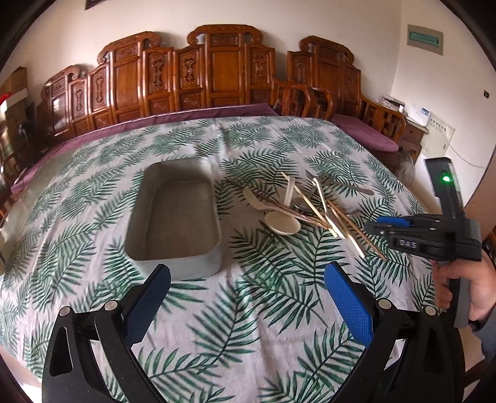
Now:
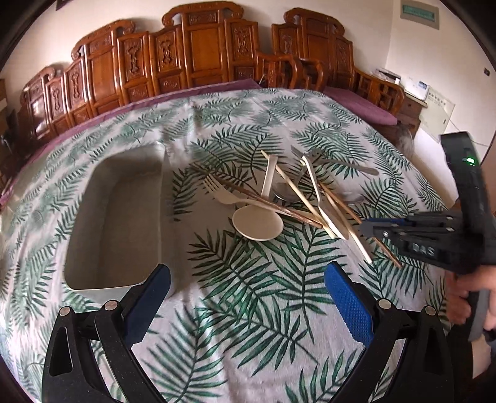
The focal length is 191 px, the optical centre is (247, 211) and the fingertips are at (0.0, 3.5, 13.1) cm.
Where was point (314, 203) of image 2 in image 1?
[322, 213]
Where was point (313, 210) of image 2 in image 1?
[321, 217]
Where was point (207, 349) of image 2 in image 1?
[244, 312]
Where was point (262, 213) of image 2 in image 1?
[285, 217]
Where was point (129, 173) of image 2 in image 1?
[172, 180]
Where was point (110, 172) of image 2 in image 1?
[157, 176]
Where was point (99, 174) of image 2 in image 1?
[149, 177]
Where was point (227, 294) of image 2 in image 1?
[260, 272]
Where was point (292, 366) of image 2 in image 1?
[308, 327]
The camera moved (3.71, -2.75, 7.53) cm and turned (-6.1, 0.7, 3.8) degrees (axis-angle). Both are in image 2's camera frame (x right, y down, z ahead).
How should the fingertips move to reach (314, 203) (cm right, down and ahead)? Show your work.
In image 1: (322, 213)
Lens distortion: small
With the camera's turn undone = (322, 213) rotated by (6.1, -0.7, -3.8) degrees = (319, 188)
Shift in y = 188 − 203 = -15 px
Pixels from centre = 188 − 211 = -23 px
Depth = (focal length × move down − pixels from centre × move ahead) / shift = (191 × (-2.75) − (-23) × 7.53) / (-15) = (-525.25 − (-173.19)) / (-15) = -352.06 / (-15) = 23.5 cm
Right of the camera ≈ 8.5 cm
Down from the camera ≈ -1.0 cm
From the fingertips = (right, down, depth) − fingertips = (8.5, -1.0, 23.5) − (0.0, 3.5, 13.1) = (8.5, -4.5, 10.4) cm
Would closing now pinch that exact spot? no
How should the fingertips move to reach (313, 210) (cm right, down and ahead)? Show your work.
In image 1: (321, 217)
Lens distortion: small
With the camera's turn undone = (321, 217) rotated by (6.1, -0.7, -3.8) degrees = (318, 192)
Shift in y = 192 − 210 = -18 px
Pixels from centre = 192 − 211 = -19 px
Depth = (focal length × move down − pixels from centre × move ahead) / shift = (191 × (-2.75) − (-19) × 7.53) / (-18) = (-525.25 − (-143.07)) / (-18) = -382.18 / (-18) = 21.2 cm
Right of the camera ≈ 7.6 cm
Down from the camera ≈ -0.1 cm
From the fingertips = (right, down, depth) − fingertips = (7.6, -0.1, 21.2) − (0.0, 3.5, 13.1) = (7.6, -3.6, 8.1) cm
Would closing now pinch that exact spot? no
